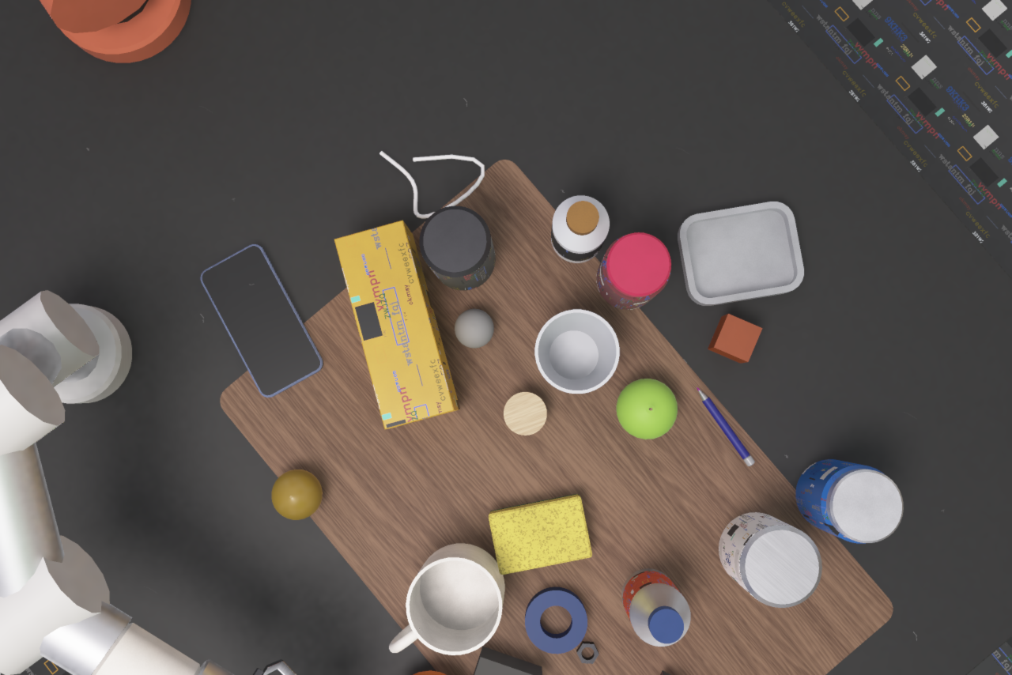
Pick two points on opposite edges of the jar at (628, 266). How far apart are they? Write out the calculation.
True span ≈ 6.0 cm
Edges: (609, 247), (656, 294)
Apparent span = √((656 − 609)² + (294 − 247)²) = 66 px
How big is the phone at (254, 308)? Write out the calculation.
True span ≈ 14.9 cm
Edges: (227, 257), (295, 384)
Apparent span = √((295 − 227)² + (384 − 257)²) = 144 px
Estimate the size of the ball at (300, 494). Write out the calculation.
True span ≈ 4.9 cm
Edges: (271, 494), (322, 494)
Apparent span = 322 − 271 = 51 px
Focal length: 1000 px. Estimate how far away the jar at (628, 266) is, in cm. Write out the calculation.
Distance = focal length × true span / apparent span = 1000 × 6.0 / 66 = 90.9 cm
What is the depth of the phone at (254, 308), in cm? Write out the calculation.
Distance = focal length × true span / apparent span = 1000 × 14.9 / 144 = 103.5 cm
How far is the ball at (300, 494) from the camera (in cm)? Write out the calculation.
Distance = focal length × true span / apparent span = 1000 × 4.9 / 51 = 96.1 cm
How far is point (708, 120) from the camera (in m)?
1.037
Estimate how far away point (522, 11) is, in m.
1.049
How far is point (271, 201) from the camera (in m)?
1.044
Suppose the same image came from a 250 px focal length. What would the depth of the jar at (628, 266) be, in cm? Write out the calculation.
Distance = focal length × true span / apparent span = 250 × 6.0 / 66 = 22.7 cm
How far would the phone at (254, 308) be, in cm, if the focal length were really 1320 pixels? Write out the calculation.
Distance = focal length × true span / apparent span = 1320 × 14.9 / 144 = 136.6 cm
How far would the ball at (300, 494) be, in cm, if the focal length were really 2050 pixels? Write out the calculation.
Distance = focal length × true span / apparent span = 2050 × 4.9 / 51 = 197.0 cm
